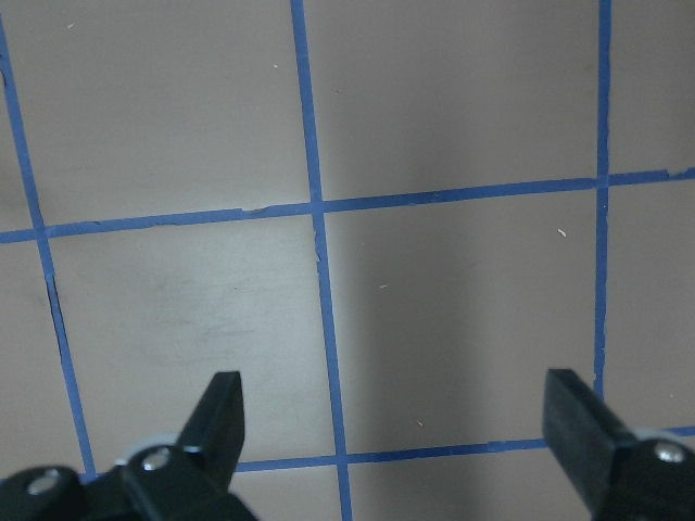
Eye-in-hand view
depth from camera for the table at [392, 423]
Give it in inches. Tell me briefly.
The camera is 18.4 inches from the table at [392, 423].
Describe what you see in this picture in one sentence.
A plain grey-beige surface is marked with a grid of blue lines, with two black gripper fingers visible at the bottom and a few small pale specks scattered about.
Give me the range from the camera to the spot at [468, 197]. Give it in inches. Tell me briefly.
Close to 16.8 inches.
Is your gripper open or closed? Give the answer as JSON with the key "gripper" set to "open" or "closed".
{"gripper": "open"}
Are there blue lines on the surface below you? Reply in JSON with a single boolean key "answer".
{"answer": true}
